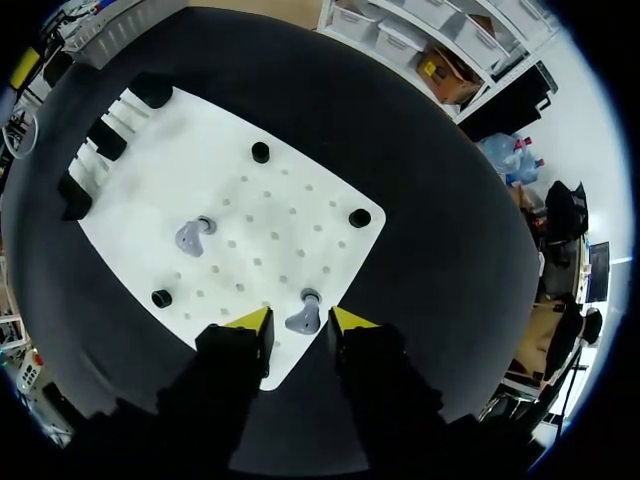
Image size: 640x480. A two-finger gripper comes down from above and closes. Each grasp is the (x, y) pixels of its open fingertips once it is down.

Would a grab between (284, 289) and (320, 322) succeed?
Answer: Yes

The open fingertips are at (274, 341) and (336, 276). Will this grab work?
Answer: Yes

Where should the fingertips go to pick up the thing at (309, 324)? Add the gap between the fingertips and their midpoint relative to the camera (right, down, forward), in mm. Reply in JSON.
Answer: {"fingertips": [[285, 285], [321, 327]], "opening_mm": 35, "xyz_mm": [-2, 45, 123]}

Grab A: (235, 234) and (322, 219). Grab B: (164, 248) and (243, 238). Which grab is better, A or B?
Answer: B

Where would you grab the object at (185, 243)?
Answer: [[196, 276], [201, 197]]

